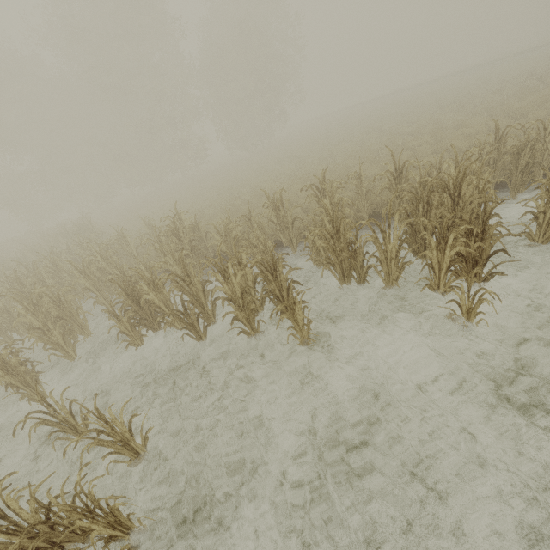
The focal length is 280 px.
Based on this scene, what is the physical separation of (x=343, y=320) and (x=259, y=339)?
1716mm

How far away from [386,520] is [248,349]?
129 inches

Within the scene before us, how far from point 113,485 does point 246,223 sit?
617 centimetres

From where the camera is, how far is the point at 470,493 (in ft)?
9.51

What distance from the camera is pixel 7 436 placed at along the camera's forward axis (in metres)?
5.55

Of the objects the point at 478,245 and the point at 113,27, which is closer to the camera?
the point at 478,245

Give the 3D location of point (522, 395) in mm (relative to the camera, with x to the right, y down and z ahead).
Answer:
(3115, 1522, 3467)

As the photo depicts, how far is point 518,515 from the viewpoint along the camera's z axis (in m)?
2.68

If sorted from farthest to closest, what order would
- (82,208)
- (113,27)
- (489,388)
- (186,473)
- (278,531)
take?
1. (82,208)
2. (113,27)
3. (186,473)
4. (489,388)
5. (278,531)

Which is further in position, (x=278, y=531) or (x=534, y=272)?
(x=534, y=272)

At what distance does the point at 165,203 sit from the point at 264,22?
25128 mm

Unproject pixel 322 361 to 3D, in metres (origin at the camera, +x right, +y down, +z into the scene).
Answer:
(0.82, 1.49, 4.75)

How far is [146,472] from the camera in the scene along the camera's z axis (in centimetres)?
409

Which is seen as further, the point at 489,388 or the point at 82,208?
the point at 82,208

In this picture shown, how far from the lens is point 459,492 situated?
293 centimetres

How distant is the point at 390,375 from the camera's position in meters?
4.18

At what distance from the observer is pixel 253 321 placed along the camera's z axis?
527cm

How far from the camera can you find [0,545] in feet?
9.16

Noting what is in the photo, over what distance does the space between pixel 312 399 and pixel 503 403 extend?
8.02ft

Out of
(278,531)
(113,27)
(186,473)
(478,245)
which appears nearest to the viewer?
(278,531)

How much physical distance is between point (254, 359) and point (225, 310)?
192 cm

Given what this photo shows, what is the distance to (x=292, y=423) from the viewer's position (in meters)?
4.04
